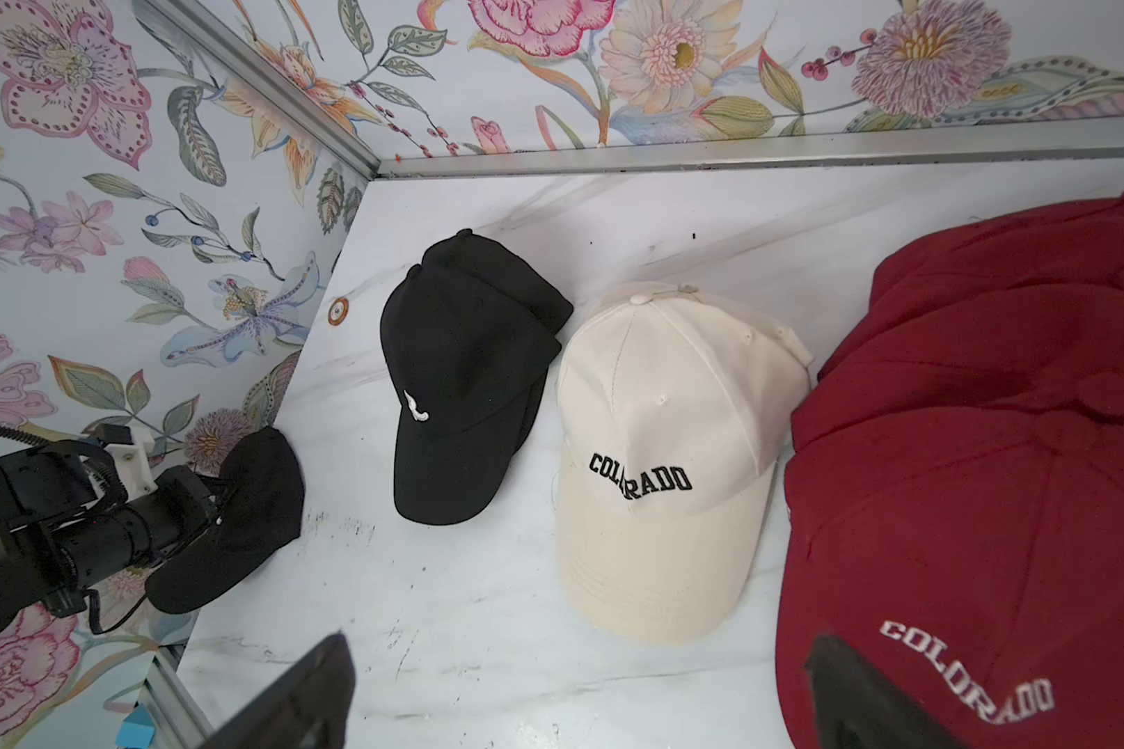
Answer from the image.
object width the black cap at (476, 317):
15.1cm.
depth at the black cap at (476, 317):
41.0cm.
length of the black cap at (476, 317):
26.5cm.
